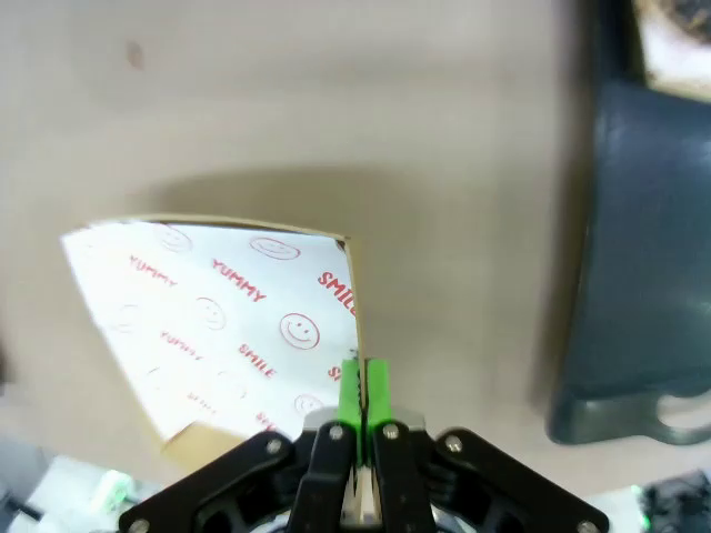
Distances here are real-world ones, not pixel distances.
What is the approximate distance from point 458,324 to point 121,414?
28.4 cm

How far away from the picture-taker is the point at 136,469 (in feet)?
1.062

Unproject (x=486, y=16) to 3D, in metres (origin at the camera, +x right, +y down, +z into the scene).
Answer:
(0.060, -0.121, 0.154)

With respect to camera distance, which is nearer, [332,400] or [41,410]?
[332,400]

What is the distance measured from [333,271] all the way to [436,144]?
0.091 meters

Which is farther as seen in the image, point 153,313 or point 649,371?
point 649,371

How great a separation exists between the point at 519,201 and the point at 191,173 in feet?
0.567

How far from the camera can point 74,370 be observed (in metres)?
0.278

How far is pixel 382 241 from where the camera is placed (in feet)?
0.680

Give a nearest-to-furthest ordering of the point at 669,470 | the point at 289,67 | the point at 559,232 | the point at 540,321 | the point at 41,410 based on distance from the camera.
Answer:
the point at 289,67 → the point at 559,232 → the point at 540,321 → the point at 669,470 → the point at 41,410

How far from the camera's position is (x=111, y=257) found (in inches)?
6.01

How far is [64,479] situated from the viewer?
0.462 meters

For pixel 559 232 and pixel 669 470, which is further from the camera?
pixel 669 470

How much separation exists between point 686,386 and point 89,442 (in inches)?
21.05

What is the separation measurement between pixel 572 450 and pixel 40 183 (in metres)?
0.434

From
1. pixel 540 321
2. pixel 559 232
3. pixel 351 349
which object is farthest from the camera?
pixel 540 321

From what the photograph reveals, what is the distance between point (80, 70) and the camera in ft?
0.582

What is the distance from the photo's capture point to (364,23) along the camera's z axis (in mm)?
161

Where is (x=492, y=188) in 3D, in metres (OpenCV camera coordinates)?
(0.068, -0.044, 0.190)

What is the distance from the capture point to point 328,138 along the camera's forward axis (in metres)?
0.187

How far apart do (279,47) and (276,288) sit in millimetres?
117

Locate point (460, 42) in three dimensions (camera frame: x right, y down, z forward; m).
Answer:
(0.048, -0.108, 0.161)

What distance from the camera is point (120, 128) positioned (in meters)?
0.192
